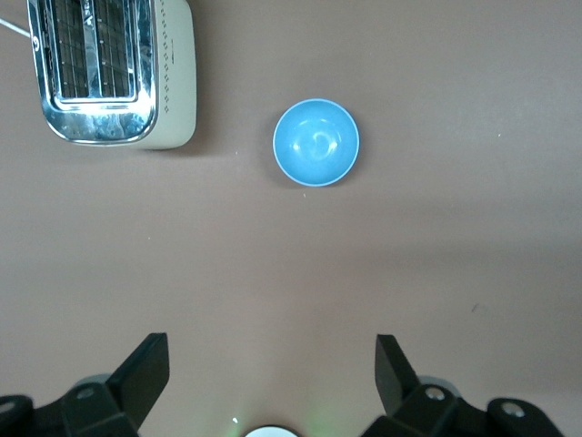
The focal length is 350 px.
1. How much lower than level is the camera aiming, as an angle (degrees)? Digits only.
80
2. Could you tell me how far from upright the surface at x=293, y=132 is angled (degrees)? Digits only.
68
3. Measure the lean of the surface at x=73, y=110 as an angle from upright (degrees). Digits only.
87
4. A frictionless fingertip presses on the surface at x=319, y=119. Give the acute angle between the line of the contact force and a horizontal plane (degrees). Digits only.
73
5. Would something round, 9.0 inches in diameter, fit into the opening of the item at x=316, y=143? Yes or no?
no
